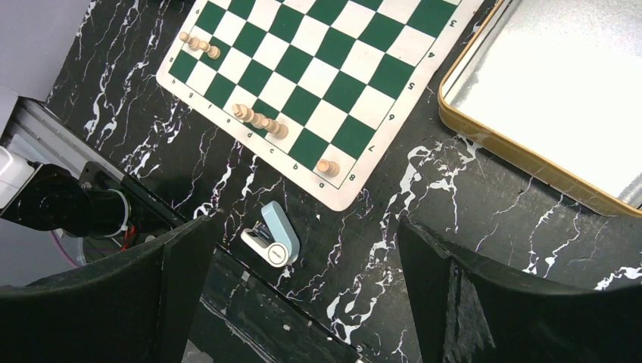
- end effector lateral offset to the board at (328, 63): Right 1.9 centimeters
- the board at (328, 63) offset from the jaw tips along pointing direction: 25.8 centimeters
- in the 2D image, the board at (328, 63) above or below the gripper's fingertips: Above
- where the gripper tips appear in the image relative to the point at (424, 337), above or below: Above
